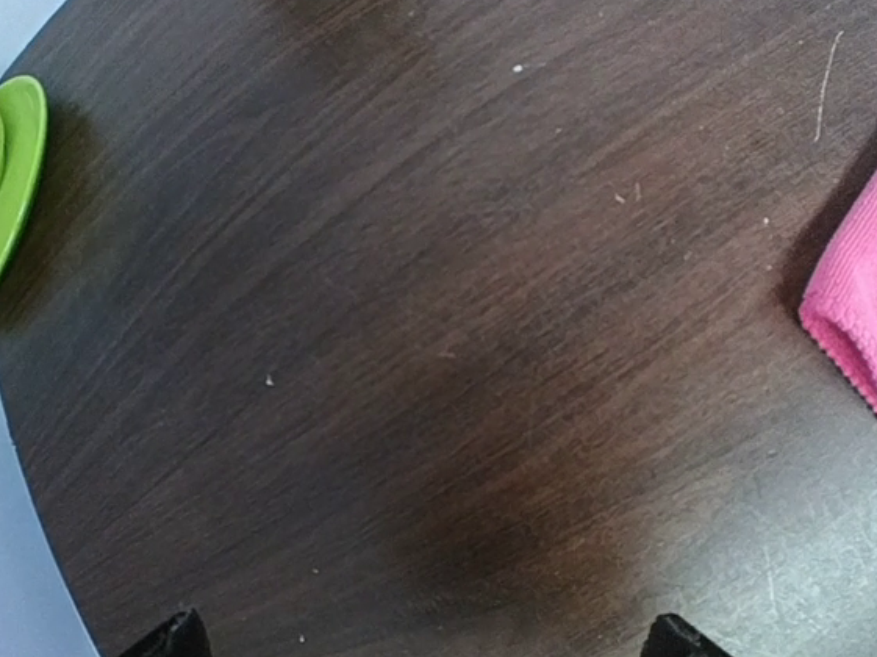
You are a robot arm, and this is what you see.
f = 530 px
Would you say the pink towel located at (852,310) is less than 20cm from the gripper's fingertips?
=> Yes
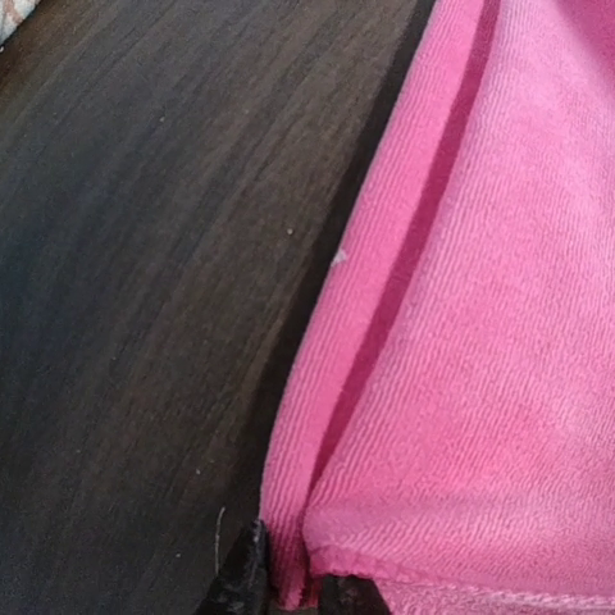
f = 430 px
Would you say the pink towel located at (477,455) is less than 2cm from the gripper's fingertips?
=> No
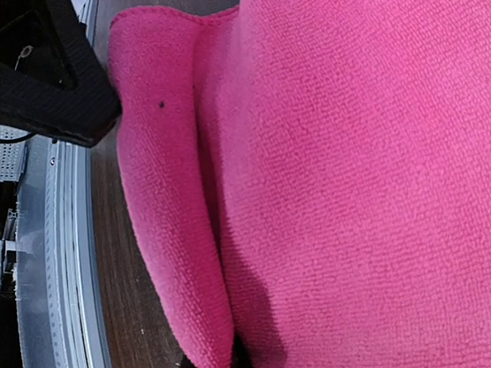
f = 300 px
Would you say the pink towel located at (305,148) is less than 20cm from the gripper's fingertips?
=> Yes
